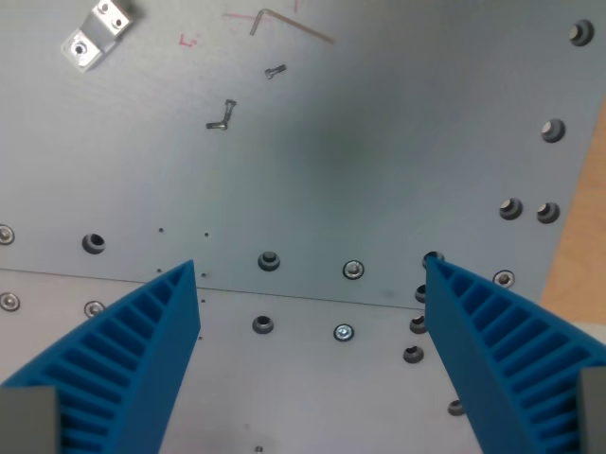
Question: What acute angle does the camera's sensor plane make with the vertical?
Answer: 69 degrees

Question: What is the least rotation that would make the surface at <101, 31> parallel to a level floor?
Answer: 14 degrees

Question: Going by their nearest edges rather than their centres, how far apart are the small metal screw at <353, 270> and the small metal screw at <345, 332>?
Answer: 43 millimetres

